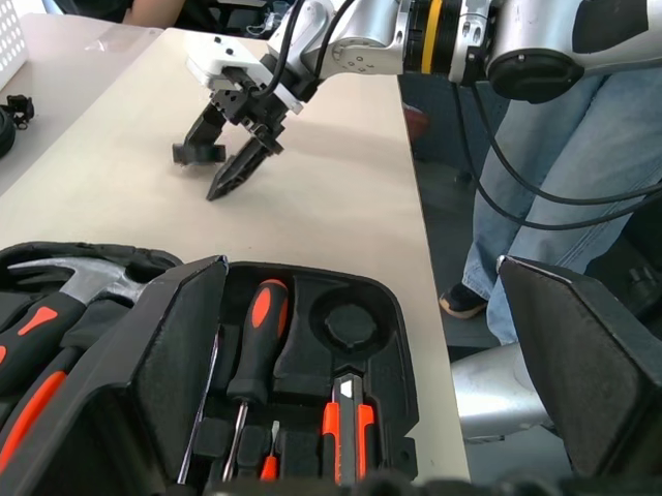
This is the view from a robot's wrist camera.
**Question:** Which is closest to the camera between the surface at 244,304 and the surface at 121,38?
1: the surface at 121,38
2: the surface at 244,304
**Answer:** 2

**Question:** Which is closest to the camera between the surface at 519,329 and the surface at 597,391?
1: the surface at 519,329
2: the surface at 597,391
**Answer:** 2

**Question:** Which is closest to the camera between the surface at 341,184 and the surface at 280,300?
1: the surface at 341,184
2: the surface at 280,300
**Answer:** 2

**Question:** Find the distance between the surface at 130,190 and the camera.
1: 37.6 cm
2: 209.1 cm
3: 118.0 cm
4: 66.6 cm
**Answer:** 1

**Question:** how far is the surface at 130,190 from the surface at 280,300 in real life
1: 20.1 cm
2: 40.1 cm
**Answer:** 1

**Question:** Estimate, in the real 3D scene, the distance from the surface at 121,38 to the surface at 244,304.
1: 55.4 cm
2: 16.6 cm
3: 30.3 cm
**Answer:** 1

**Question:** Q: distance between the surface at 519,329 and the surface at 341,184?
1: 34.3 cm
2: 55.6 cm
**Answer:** 1

